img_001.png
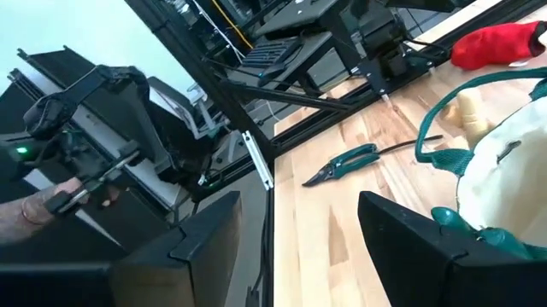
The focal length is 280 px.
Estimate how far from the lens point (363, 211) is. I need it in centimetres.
Maybe 10.3 cm.
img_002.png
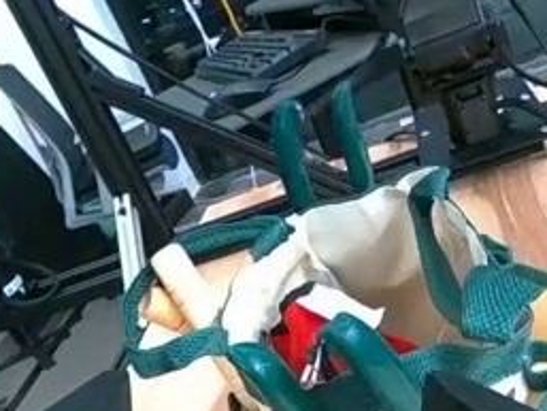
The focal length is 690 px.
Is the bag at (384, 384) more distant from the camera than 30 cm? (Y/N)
N
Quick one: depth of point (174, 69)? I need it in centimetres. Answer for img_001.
Depth: 294.5 cm.
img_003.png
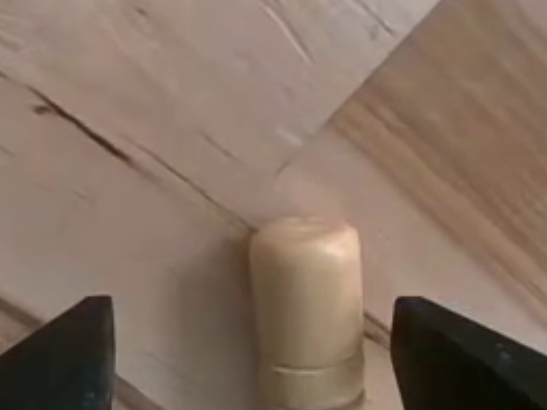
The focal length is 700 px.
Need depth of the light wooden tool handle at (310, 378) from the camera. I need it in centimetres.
Maybe 10.9 cm.
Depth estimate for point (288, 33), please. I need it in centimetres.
Maybe 10.9 cm.
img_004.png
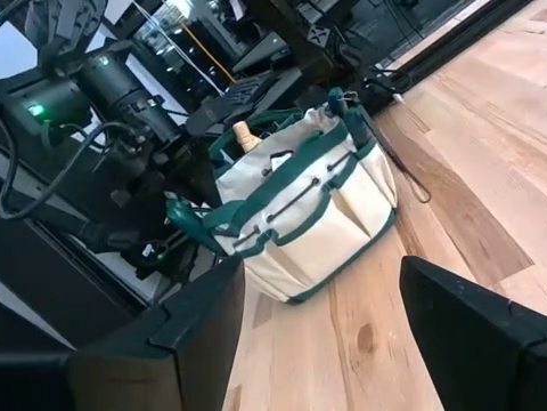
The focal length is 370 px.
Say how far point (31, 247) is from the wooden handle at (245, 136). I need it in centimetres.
My estimate is 255.0 cm.
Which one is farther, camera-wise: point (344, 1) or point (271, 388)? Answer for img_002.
It's point (344, 1).
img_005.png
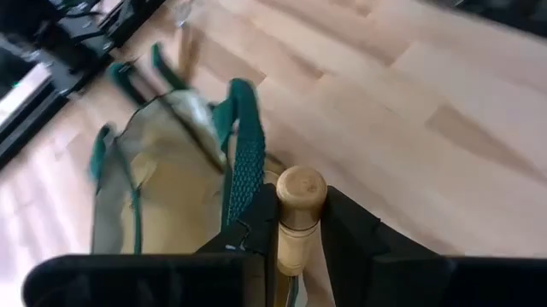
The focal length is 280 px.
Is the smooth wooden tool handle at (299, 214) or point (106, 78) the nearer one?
The smooth wooden tool handle at (299, 214) is closer.
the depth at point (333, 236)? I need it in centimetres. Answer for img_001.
The camera is 43.5 cm from point (333, 236).
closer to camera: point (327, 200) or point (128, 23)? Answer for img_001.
Point (327, 200) is the nearer one.
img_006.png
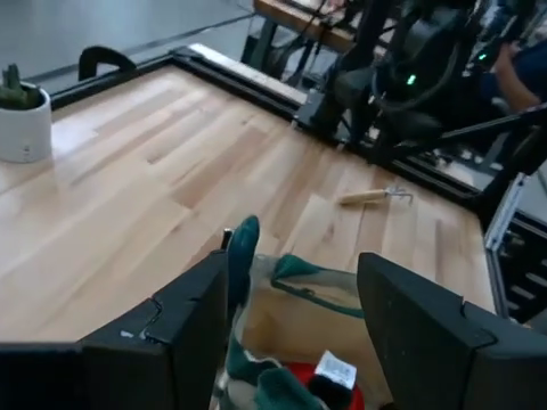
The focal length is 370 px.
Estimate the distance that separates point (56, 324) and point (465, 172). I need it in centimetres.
roughly 91.3 cm
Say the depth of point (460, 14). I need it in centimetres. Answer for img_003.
Somewhere near 11.1 cm.
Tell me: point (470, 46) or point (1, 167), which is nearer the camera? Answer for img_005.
Closer: point (470, 46)
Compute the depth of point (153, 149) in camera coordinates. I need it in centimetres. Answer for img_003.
That's 11.2 cm.
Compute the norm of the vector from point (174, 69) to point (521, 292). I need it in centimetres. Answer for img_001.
The distance is about 325.5 cm.
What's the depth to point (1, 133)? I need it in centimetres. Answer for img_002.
Close to 300.3 cm.
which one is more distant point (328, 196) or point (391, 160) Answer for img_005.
Looks like point (391, 160).
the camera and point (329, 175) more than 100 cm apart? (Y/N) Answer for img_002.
N
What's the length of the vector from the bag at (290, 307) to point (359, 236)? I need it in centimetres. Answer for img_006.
Around 32.2 cm.
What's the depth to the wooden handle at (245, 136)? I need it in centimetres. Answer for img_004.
46.2 cm from the camera.
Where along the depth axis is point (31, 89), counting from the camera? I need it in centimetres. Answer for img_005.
The camera is 56.5 cm from point (31, 89).
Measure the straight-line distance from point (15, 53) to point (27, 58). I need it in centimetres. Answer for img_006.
Estimated: 8.4 cm.
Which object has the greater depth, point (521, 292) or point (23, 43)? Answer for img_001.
Point (23, 43) is the more distant one.
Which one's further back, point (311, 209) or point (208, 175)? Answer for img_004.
point (208, 175)
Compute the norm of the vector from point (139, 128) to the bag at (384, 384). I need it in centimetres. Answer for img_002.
Straight line: 60.3 cm.
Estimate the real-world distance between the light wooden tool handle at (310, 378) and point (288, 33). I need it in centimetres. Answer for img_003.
Roughly 5.4 cm.
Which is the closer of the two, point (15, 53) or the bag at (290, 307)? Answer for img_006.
The bag at (290, 307) sits closer.
